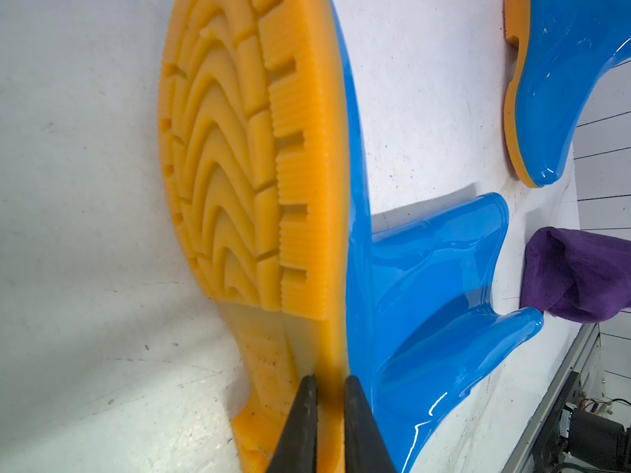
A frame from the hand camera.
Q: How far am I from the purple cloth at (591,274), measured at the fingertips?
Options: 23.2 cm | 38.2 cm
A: 38.2 cm
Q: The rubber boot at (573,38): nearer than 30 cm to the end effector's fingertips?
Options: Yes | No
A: No
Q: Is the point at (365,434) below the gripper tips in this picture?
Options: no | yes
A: yes
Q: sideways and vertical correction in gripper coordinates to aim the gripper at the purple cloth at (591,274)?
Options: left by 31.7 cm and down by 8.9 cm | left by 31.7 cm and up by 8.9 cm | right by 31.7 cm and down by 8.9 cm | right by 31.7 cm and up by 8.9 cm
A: right by 31.7 cm and down by 8.9 cm
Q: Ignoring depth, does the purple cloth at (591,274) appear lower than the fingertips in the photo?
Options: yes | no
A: no
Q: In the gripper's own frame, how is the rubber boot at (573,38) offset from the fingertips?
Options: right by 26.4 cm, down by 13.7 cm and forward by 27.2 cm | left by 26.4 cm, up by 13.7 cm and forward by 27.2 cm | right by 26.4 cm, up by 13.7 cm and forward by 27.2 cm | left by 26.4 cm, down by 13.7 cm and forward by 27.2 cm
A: right by 26.4 cm, up by 13.7 cm and forward by 27.2 cm
